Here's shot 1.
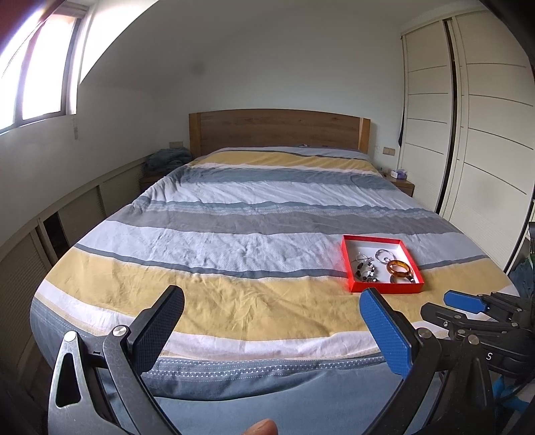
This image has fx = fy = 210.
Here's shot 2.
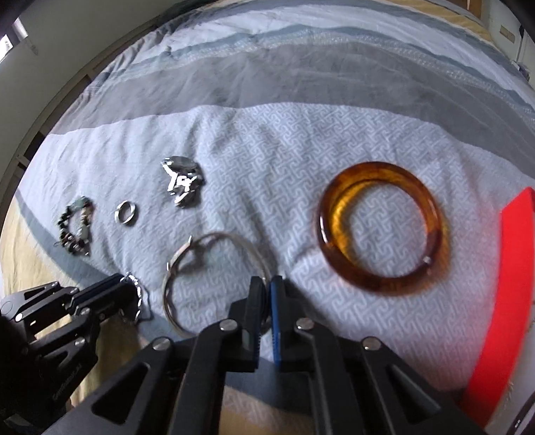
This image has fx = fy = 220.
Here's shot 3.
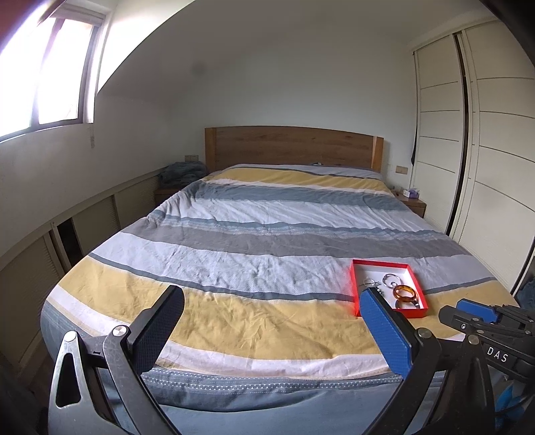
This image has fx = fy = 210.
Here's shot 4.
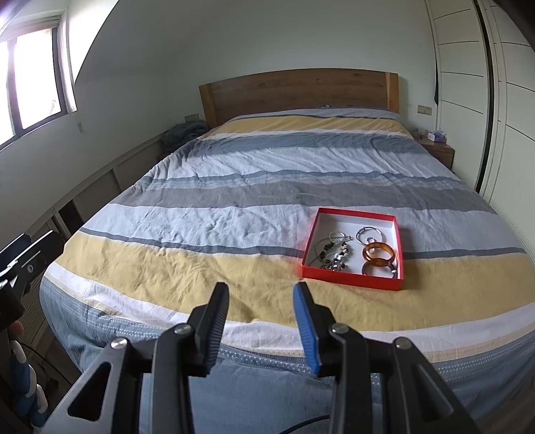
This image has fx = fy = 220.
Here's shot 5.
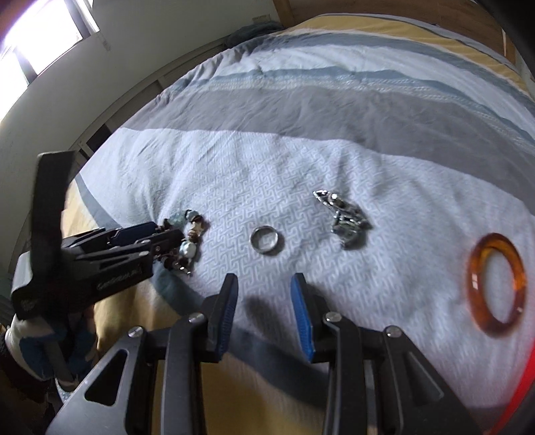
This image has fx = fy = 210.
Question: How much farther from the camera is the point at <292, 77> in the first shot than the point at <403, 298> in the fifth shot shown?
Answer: 155.5 cm

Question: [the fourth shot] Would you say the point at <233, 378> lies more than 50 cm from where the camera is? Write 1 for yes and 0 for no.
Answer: 0

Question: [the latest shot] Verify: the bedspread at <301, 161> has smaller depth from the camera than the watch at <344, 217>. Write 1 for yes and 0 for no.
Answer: 0

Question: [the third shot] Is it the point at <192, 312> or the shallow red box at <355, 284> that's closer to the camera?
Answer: The point at <192, 312>

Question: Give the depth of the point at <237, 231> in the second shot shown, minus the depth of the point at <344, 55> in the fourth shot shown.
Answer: -133.0 cm

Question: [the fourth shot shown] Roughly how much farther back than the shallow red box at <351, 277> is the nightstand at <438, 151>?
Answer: 102.5 cm

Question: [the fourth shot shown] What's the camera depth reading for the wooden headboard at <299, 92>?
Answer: 171.1 cm

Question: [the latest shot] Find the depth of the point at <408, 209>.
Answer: 12.4 cm

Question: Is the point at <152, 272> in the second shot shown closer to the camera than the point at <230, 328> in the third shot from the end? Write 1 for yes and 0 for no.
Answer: 1

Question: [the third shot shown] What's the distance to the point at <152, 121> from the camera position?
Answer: 156.0 cm

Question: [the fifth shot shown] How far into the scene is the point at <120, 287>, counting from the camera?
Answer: 10.8 cm

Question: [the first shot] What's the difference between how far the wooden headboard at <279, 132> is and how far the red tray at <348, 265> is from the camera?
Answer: 137.4 cm

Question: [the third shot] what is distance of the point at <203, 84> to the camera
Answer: 173.5 cm

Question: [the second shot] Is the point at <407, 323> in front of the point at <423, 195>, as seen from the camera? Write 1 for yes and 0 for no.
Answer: 1

